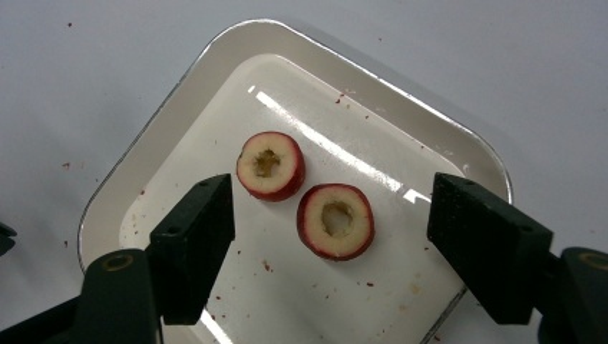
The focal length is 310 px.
Does the fruit slice @ x=336, y=231 or the tray sit farther from the camera?
=> the tray
Any idea how wide the fruit slice @ x=336, y=231 is (cm)?
=> 2.8 centimeters
